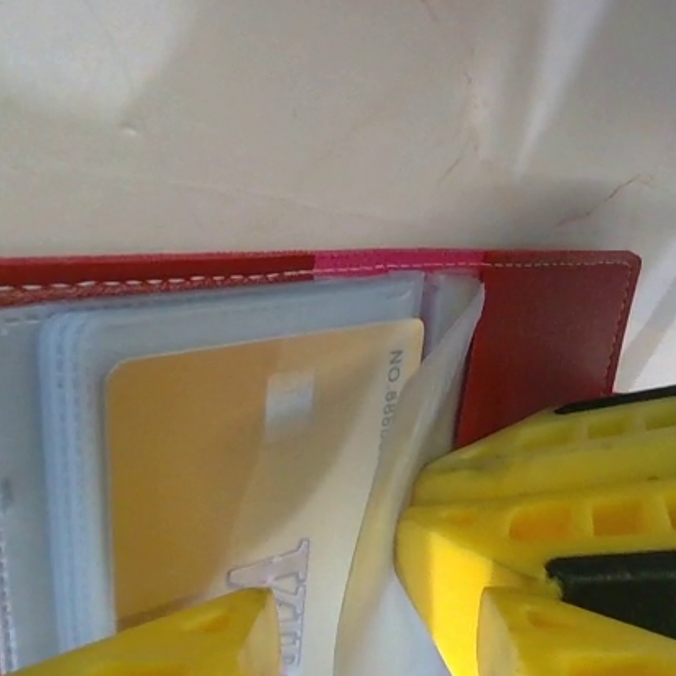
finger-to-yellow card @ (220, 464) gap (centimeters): 3
